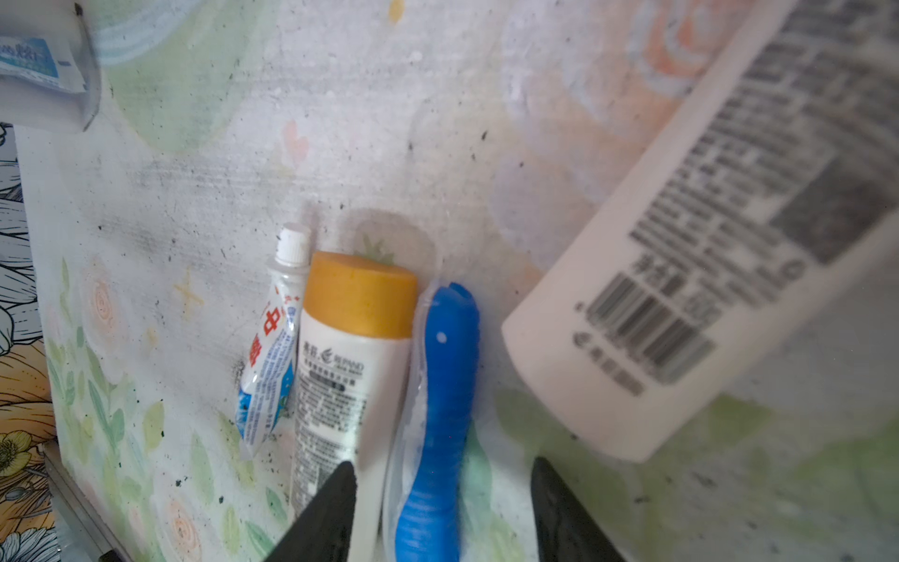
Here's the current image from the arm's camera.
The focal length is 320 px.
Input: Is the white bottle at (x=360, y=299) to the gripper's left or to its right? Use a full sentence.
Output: From the hand's current position, the white bottle at (x=360, y=299) is to the left.
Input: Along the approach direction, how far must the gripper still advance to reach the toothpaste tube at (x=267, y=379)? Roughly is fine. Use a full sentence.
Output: Only counting the approach direction, the toothpaste tube at (x=267, y=379) is forward of the fingertip plane by 4 centimeters.
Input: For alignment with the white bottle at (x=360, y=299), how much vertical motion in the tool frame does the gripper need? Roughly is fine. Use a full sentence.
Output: In the eye-in-hand camera, the up/down gap between the gripper's aim and the white bottle at (x=360, y=299) is 4 centimeters up.
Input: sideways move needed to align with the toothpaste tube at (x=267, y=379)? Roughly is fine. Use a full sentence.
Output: With respect to the gripper tips, the lateral displacement of the toothpaste tube at (x=267, y=379) is 8 centimeters to the left.
